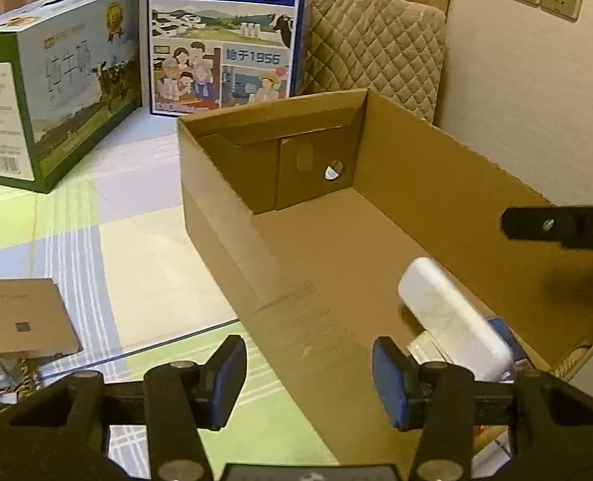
From the viewpoint of this photo, the point at (150, 89) is 0.619 meters away.
The actual distance between the point at (426, 185) and the point at (429, 237) is close to 0.056 meters.
Between the point at (215, 247) and the point at (266, 37), the object deeper in the scene is the point at (266, 37).
In the comparison between the point at (429, 237) and the point at (253, 34), the closer to the camera is the point at (429, 237).
The additional distance from the camera to the point at (96, 51), beyond the point at (426, 185), is 0.080 meters.
